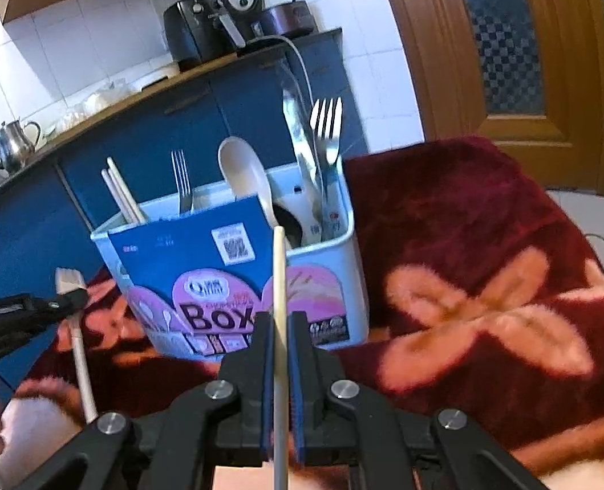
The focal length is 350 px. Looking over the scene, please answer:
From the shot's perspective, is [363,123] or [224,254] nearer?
[224,254]

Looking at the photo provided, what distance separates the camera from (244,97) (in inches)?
38.10

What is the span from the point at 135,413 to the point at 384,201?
32.0 centimetres

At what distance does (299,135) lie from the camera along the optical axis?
0.225m

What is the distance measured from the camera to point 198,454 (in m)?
0.059

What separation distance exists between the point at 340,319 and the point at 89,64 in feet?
4.277

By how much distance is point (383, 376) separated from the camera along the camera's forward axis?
7.97 inches

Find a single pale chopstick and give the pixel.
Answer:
(279, 293)

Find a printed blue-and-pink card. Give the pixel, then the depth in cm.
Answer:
(190,270), 21.3 cm

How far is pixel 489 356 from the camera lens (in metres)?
0.185

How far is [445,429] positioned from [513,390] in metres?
0.136

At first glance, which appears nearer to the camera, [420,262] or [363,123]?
[420,262]

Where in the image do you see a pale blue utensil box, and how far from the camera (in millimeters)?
[333, 248], 205 millimeters

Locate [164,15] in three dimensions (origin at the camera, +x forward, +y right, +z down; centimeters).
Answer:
(100.3, -48.9, -83.9)

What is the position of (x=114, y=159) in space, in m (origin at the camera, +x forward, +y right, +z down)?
(0.678, -0.412, -0.189)

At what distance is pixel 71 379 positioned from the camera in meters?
0.271

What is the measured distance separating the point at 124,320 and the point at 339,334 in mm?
246

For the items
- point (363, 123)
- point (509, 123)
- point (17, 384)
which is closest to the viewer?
point (17, 384)

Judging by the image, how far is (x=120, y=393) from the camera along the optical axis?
244 mm

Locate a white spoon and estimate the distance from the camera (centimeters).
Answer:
(245, 174), 24.0 centimeters

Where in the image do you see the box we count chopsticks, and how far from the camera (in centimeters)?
(121,194), 27.2 centimeters

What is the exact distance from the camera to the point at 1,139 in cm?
71.9

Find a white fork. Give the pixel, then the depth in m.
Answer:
(73,322), 0.245 m
